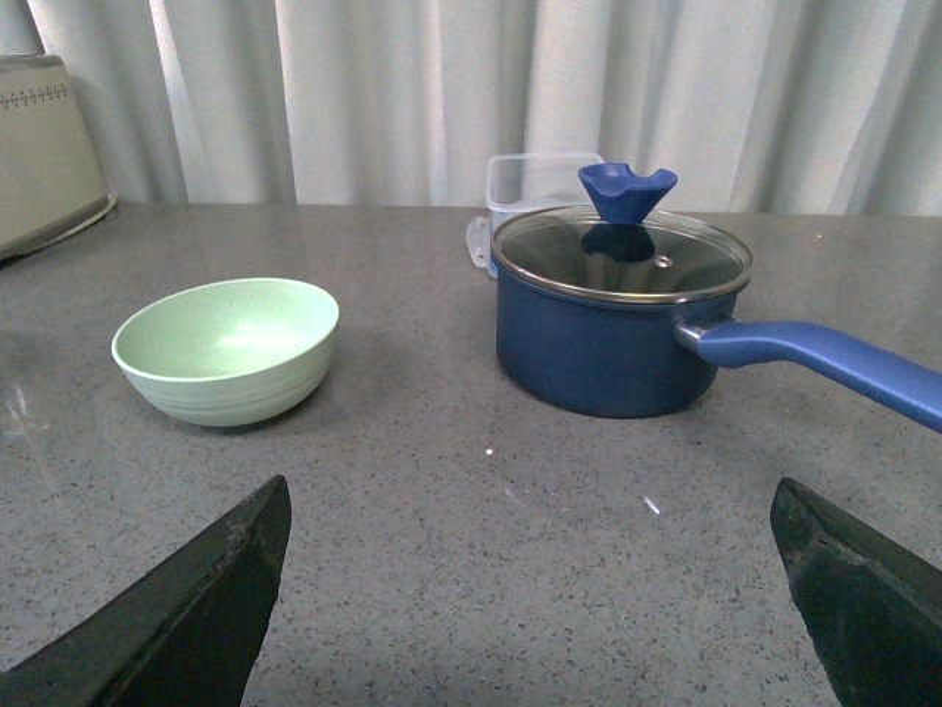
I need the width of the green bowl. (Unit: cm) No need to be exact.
12
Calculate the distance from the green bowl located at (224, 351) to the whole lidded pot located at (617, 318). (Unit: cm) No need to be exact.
28
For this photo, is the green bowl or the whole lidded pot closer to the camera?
whole lidded pot
